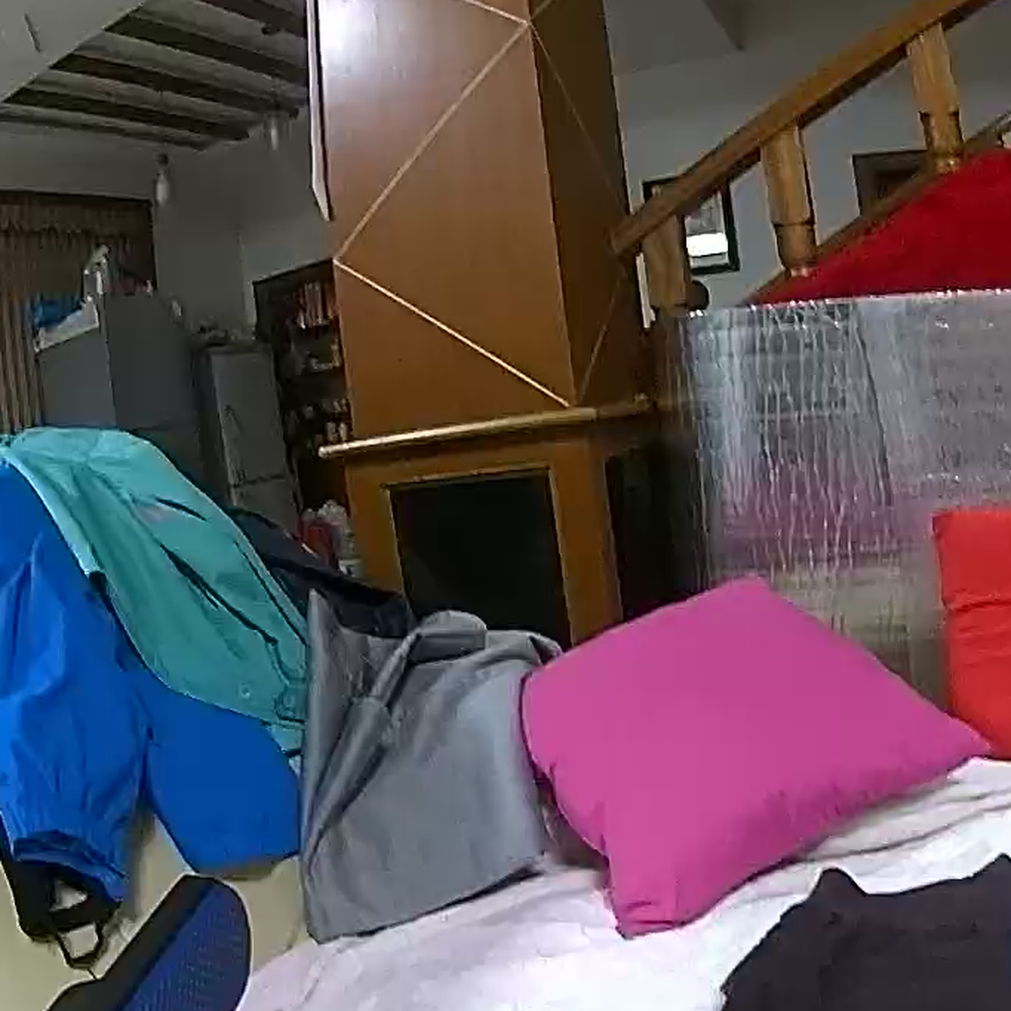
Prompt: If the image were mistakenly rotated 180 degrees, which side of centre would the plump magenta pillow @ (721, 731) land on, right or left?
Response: Left

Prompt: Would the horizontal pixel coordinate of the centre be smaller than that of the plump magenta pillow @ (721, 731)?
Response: Yes

